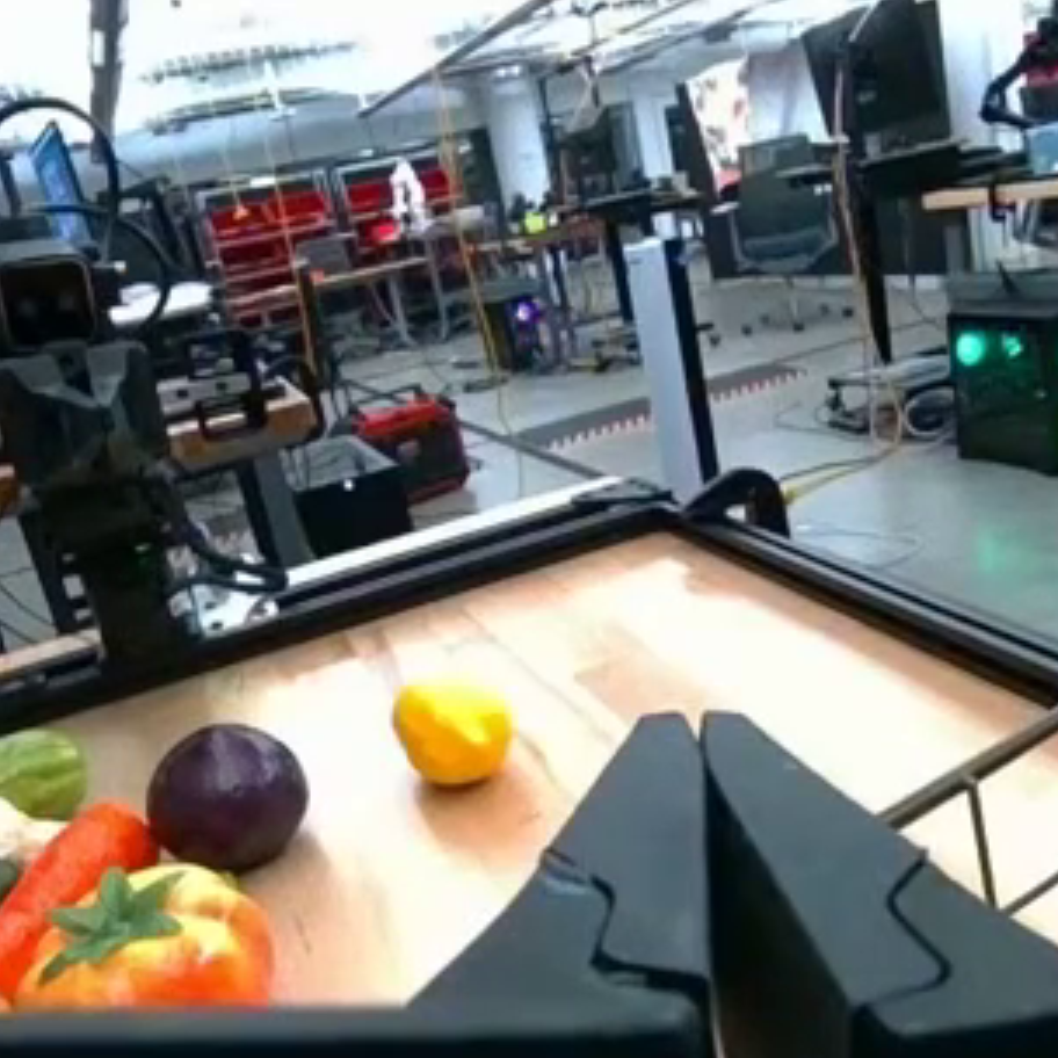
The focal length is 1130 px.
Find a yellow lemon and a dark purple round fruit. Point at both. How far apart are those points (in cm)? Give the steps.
Yellow lemon: pixel (454, 722), depth ~ 50.6 cm
Dark purple round fruit: pixel (231, 795), depth ~ 47.8 cm
Gap across the image ~ 9.6 cm
Depth gap = 50.6 - 47.8 = 2.8 cm
Distance = sqrt(gap across the image**2 + depth gap**2) = sqrt(9.6**2 + 2.8**2) = 10.0 cm
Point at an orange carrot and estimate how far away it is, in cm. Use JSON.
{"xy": [53, 878], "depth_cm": 45.3}
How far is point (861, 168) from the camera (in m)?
4.256
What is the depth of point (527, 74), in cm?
542.7
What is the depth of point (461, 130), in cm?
537.6
